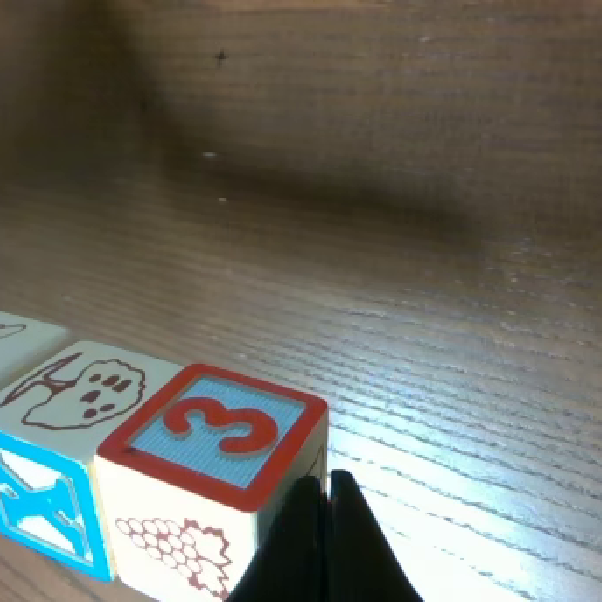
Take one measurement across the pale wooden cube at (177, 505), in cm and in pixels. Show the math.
True span ≈ 4.4 cm
Opposite edges: (120, 574), (278, 385)
Span in pixels = √((278 − 120)² + (574 − 385)²) = 246 px
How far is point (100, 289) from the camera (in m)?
0.238
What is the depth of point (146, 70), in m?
0.220
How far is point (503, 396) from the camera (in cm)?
17.3
